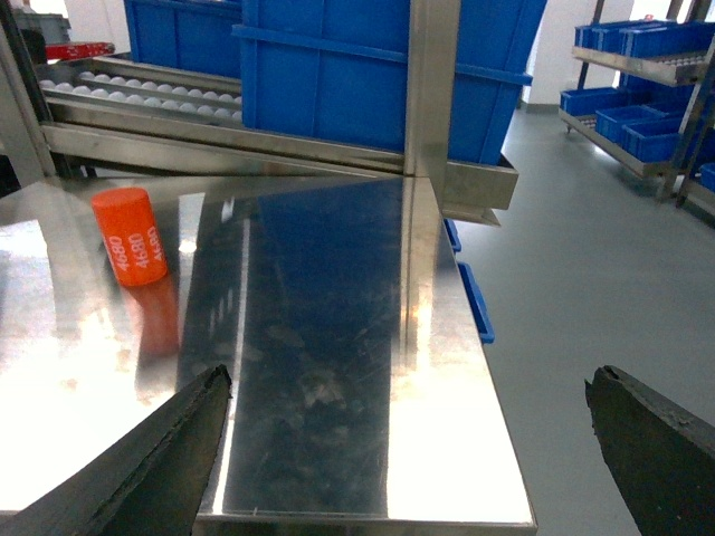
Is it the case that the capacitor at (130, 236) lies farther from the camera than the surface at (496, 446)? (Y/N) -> Y
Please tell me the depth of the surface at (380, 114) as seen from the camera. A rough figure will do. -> approx. 75 cm
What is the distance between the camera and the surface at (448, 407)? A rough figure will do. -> approx. 30 cm
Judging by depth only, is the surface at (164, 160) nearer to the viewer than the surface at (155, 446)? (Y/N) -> N
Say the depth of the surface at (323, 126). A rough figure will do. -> approx. 77 cm
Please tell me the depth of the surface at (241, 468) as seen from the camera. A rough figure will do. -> approx. 26 cm
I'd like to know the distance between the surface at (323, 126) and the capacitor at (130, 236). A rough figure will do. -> approx. 45 cm
